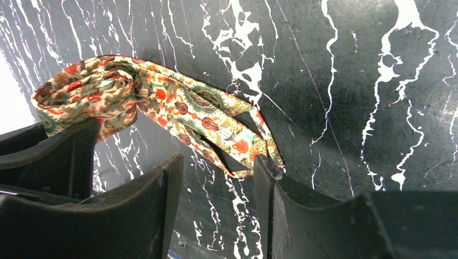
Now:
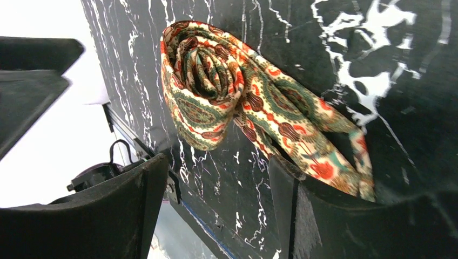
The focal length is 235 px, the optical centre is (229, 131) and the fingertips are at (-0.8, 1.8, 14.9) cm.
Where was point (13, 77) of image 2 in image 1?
out of view
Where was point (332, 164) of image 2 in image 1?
[246, 138]
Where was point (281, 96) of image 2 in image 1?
[198, 97]
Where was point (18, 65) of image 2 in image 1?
out of view
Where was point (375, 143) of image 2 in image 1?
[266, 113]
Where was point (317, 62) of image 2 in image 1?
[216, 67]
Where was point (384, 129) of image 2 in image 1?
[269, 101]
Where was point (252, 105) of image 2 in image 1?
[180, 111]
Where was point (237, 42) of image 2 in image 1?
[158, 67]
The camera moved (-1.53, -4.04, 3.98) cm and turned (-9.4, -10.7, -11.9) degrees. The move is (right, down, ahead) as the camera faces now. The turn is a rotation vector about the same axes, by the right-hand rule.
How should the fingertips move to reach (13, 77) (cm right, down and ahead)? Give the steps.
Same point in image 1: out of view, so can't triangulate
Depth ≈ 13.5 cm
Right of the camera ≈ -12.6 cm
Down from the camera ≈ -3.2 cm
Offset = (right, down, depth) − fingertips = (-12.6, -3.2, 13.5) − (-0.8, 1.8, 14.9) = (-11.8, -5.0, -1.4) cm
Between the fingers? no
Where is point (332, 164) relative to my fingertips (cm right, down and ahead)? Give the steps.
Same point in image 1: (246, 138)
Lens distortion: small
Without the rotation = (246, 138) rotated by (9.4, 10.7, 11.9) degrees = (294, 107)
Disparity in y = 107 − 164 = -57 px
Pixels from centre = 107 − 131 = -24 px
Depth = (focal length × move down − pixels from centre × move ahead) ÷ disparity = (235 × (-4.04) − (-24) × 3.98) ÷ (-57) = (-949.4 − (-95.52)) ÷ (-57) = -853.88 ÷ (-57) = 15.0 cm
Right of the camera = (x − centre x) × depth ÷ focal length = (332 − 229) × 15.0 ÷ 235 = 6.6 cm
Down from the camera = (y − centre y) × depth ÷ focal length = (164 − 131) × 15.0 ÷ 235 = 2.1 cm
Offset = (right, down, depth) − fingertips = (6.6, 2.1, 15.0) − (-0.8, 1.8, 14.9) = (7.4, 0.3, 0.1) cm
Between the fingers? no
